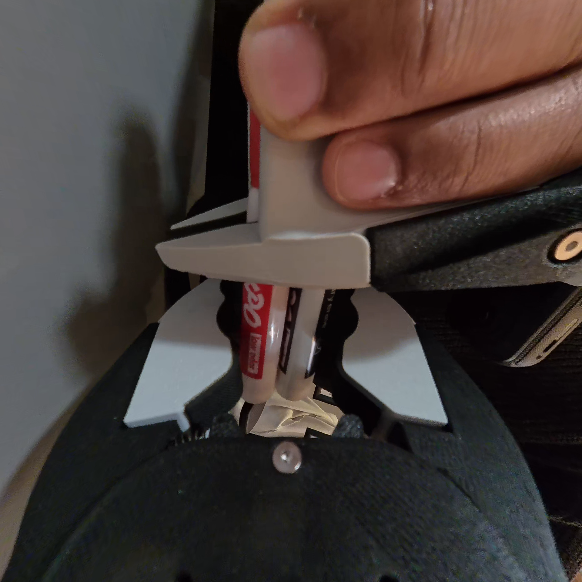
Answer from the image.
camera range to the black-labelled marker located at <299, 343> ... 9.9 cm.
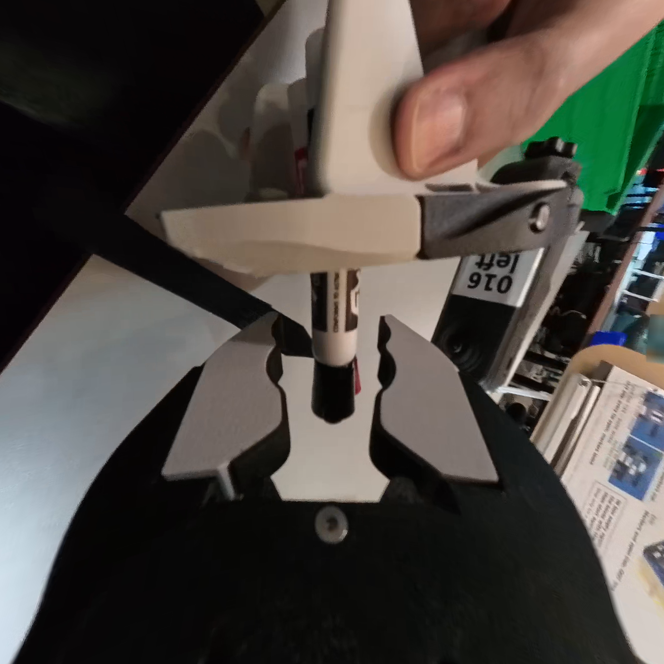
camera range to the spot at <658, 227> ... 147.2 cm.
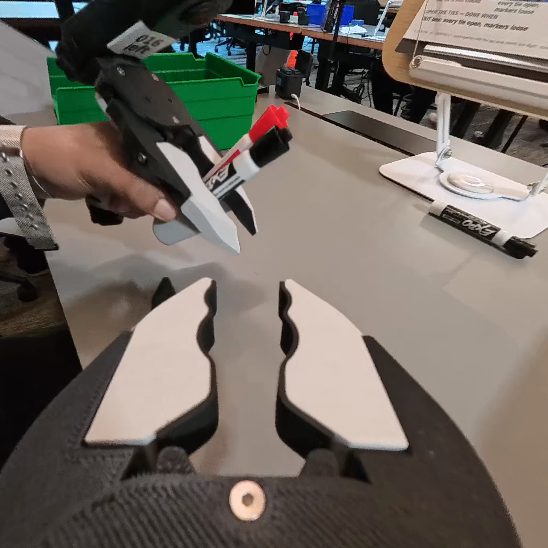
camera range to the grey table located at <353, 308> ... 27.1 cm.
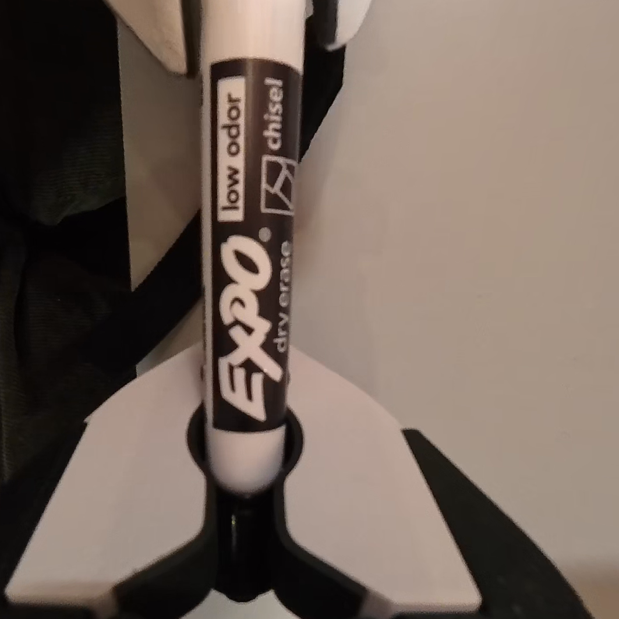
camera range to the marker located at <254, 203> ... 8.3 cm.
